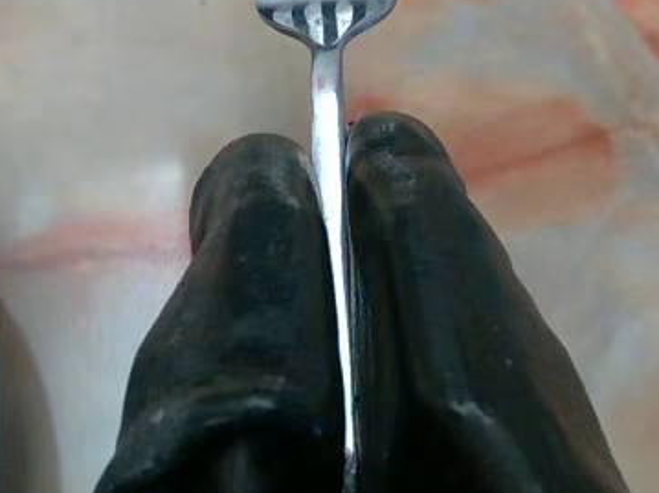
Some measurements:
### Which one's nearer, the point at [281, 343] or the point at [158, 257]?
point at [281, 343]

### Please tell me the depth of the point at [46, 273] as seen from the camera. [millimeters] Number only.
130

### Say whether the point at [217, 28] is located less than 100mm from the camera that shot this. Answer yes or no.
no

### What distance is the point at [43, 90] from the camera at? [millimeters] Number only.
153

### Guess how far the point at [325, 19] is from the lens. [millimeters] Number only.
120

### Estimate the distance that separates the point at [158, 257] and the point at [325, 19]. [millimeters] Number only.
53

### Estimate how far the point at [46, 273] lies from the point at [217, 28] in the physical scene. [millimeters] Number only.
73

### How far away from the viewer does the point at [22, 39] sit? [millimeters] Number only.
160

